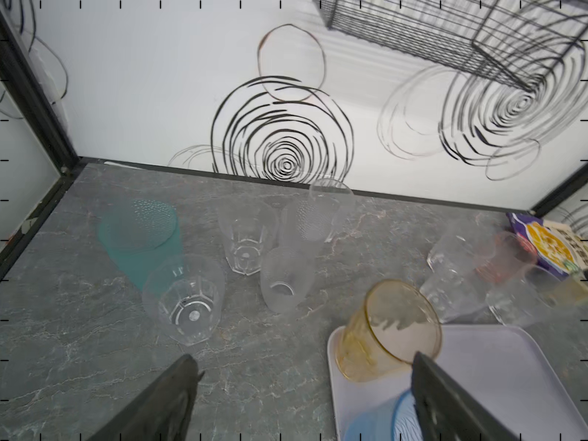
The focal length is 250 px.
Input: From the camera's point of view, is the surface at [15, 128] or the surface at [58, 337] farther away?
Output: The surface at [15, 128]
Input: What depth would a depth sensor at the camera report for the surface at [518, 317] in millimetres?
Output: Around 429 mm
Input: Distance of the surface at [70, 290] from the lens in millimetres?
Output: Around 345 mm
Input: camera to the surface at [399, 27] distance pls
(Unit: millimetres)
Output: Around 378 mm
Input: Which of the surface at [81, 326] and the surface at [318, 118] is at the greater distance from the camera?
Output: The surface at [318, 118]
